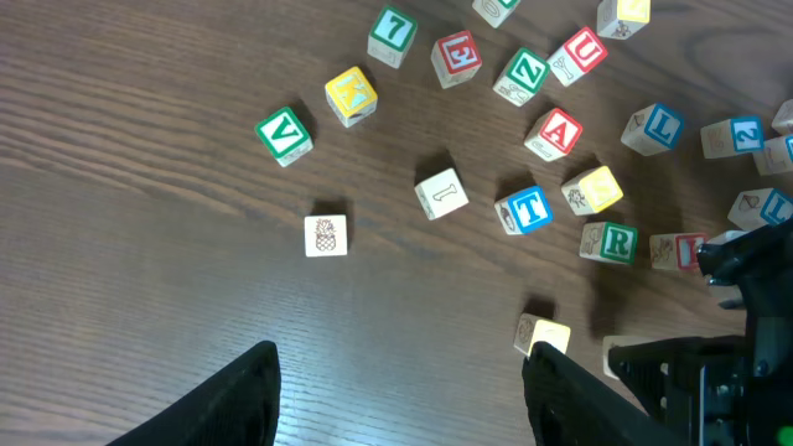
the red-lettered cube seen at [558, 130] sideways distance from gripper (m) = right by 0.129
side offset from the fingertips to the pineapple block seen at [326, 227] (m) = left by 0.053
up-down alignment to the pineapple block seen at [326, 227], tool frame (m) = down by 0.062
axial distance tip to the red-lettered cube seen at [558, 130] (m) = 0.254
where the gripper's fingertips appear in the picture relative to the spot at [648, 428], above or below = above
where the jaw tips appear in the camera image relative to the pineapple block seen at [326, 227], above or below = below
